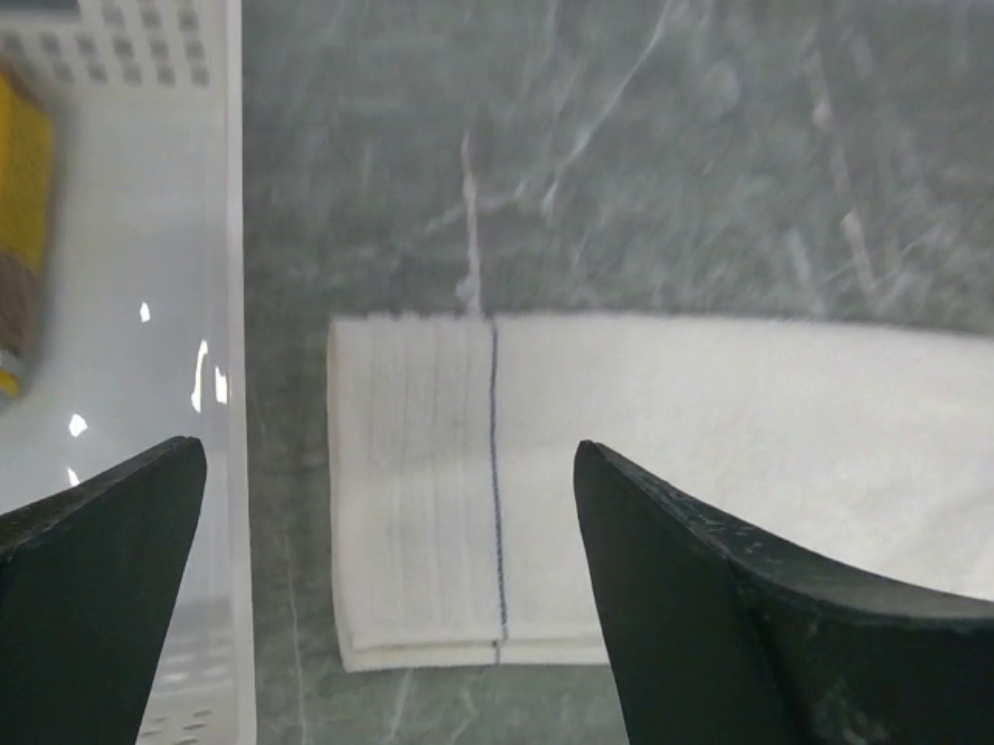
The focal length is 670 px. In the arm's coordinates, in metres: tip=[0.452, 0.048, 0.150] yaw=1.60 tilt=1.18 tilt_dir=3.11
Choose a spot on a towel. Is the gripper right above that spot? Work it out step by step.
Towel: pixel (875, 441)
Spot straight below the gripper: (353, 513)
Gap right in the image ≈ 0.264 m
Gap up in the image ≈ 0.040 m
Image right, in the arm's axes = (cos(yaw), sin(yaw)) = (cos(1.60), sin(1.60)) = (-0.029, 1.000)
Image up, in the arm's axes = (-sin(yaw), cos(yaw)) = (-1.000, -0.029)
Move = gap right · image right + gap up · image up = 0.264 · (-0.029, 1.000) + 0.040 · (-1.000, -0.029) = (-0.048, 0.263) m
New position = tip + move = (0.452, 0.048) + (-0.048, 0.263) = (0.404, 0.311) m
Length of the move = √((-0.048)² + 0.263²) = 0.267 m
Lined up (within 0.02 m)? 0.267 ≥ 0.02, so no
